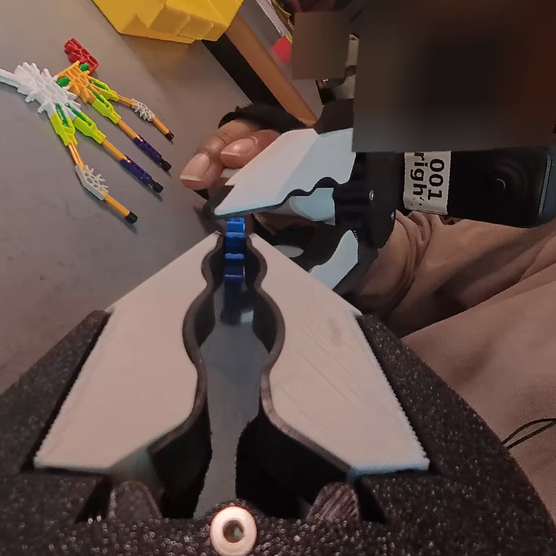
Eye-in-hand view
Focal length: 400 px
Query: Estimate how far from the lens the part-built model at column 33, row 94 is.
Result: 8.2 inches
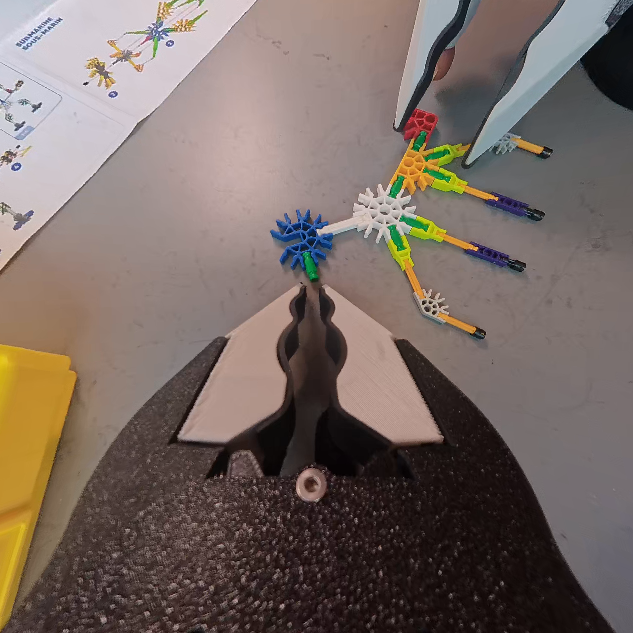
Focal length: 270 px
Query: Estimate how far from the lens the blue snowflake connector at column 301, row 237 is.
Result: 6.3 inches
